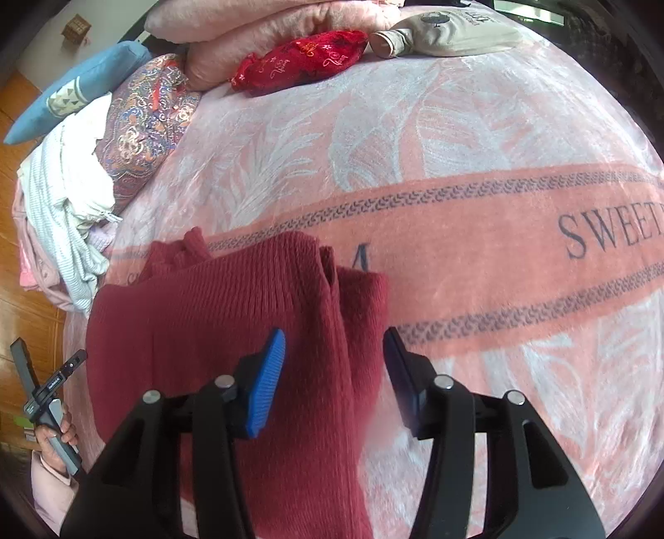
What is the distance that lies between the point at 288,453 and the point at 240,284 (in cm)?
13.6

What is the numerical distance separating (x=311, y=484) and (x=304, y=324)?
0.110 m

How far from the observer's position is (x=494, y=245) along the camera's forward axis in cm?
16.8

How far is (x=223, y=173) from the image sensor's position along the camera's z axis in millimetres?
327

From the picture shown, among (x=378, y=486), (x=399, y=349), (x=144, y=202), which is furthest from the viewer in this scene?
(x=144, y=202)

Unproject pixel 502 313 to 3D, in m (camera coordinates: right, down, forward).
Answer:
(0.120, 0.029, 0.151)

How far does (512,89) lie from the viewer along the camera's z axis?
0.204 m

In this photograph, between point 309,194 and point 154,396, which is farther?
point 309,194

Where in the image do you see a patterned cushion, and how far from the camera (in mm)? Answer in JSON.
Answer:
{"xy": [140, 124], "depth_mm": 294}

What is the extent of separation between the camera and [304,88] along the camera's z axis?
33.9cm

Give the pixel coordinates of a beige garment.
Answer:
(448, 32)

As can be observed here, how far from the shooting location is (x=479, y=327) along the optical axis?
15.5cm

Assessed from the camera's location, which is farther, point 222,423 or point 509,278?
point 509,278

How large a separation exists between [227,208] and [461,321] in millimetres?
283

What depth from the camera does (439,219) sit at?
19.1cm

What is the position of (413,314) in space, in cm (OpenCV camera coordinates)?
(5.7, 3.0, 17.3)

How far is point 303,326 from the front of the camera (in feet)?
0.553

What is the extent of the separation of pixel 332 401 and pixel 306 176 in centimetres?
21.8

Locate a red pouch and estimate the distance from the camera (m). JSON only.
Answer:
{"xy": [299, 62], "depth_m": 0.328}

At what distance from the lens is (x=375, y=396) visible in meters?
0.152
